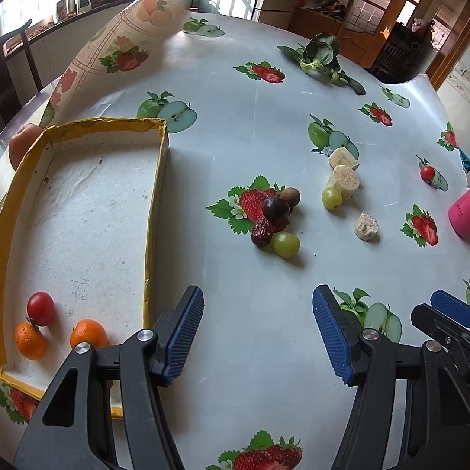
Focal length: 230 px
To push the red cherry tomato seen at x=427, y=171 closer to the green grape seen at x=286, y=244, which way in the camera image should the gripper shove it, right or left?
left
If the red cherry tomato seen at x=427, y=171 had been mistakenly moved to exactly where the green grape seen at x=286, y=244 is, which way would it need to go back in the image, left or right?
right
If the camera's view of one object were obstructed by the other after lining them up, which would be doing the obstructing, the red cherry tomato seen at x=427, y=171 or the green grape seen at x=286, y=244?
the green grape
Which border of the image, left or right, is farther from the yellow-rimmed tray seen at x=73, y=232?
right
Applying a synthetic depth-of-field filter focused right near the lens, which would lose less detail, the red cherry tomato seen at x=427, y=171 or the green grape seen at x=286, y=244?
the green grape
